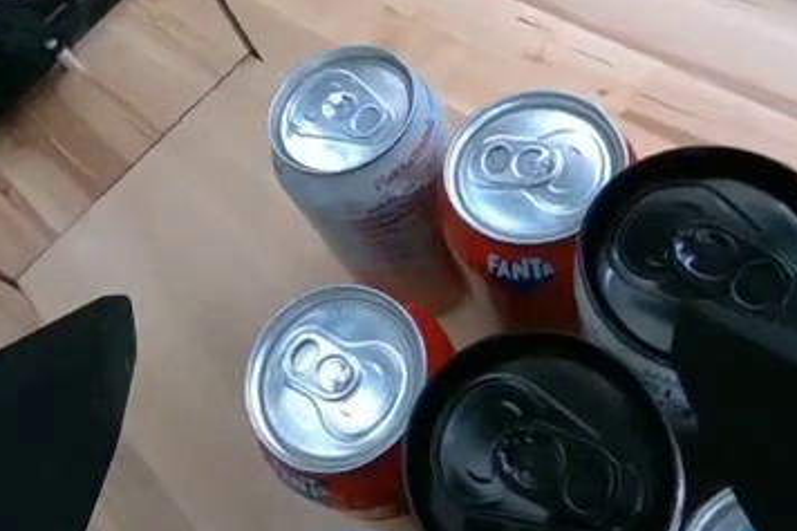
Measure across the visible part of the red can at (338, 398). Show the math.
Physical span ~ 6.1 cm
Edge pixels: (309, 497), (371, 289)
Apparent span = sqrt((371 - 309)**2 + (497 - 289)**2) = 217 px
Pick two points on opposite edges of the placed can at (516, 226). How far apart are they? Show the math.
Physical span ~ 7.1 cm
Edge pixels: (493, 307), (556, 92)
Apparent span = sqrt((556 - 493)**2 + (307 - 92)**2) = 224 px
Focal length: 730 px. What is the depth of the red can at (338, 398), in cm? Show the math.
Depth = focal length * physical span / apparent span = 730 * 6.1 / 217 = 20.5 cm
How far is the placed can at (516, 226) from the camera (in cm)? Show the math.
Depth = focal length * physical span / apparent span = 730 * 7.1 / 224 = 23.1 cm
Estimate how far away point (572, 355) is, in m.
0.157
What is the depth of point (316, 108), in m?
0.261
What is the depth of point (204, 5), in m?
0.571
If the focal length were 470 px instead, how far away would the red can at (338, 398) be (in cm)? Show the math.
Depth = focal length * physical span / apparent span = 470 * 6.1 / 217 = 13.2 cm
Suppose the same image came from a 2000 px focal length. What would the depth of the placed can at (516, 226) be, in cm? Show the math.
Depth = focal length * physical span / apparent span = 2000 * 7.1 / 224 = 63.4 cm
